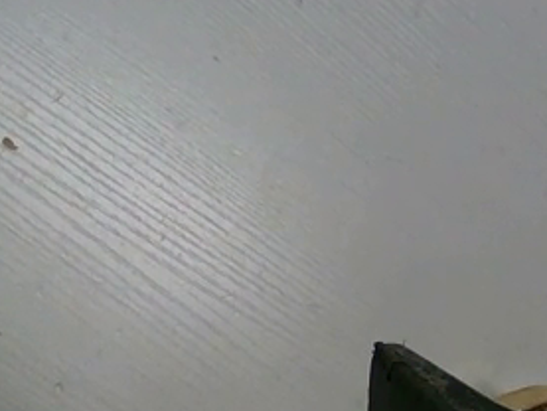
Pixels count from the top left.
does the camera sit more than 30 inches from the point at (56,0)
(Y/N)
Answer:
N
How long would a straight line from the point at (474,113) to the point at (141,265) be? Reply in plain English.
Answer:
Close to 7.5 inches.
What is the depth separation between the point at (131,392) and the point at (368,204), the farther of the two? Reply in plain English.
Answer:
Something like 2.1 inches.
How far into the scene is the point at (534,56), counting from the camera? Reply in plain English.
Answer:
That's 16.9 inches.
